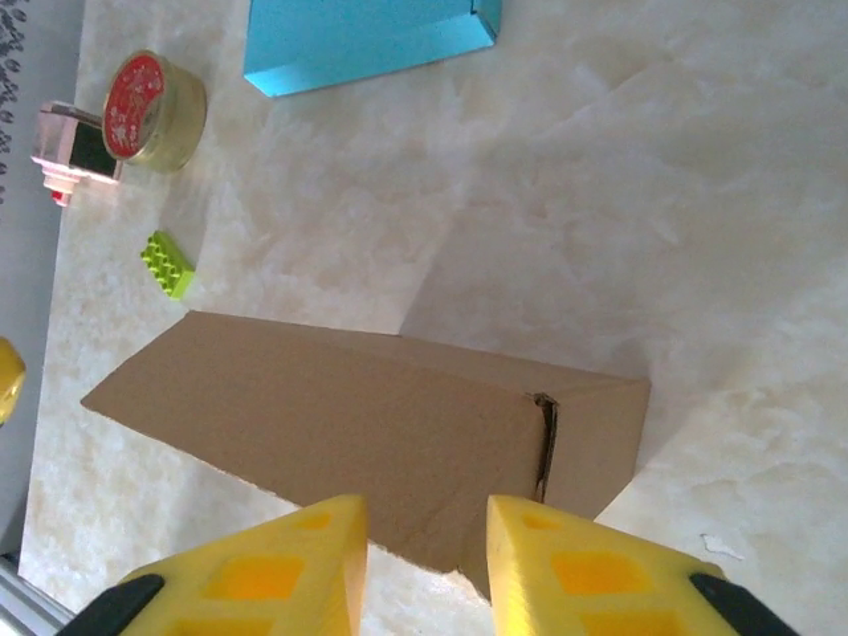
Operator: will need to grip the green brick seen at 167,263, how wide is it
In cm, please.
Robot: 3.4
Operator: Which of the box seen at 346,418 and the red-topped tape roll seen at 153,107 is at the front, depth-wise?
Robot: box
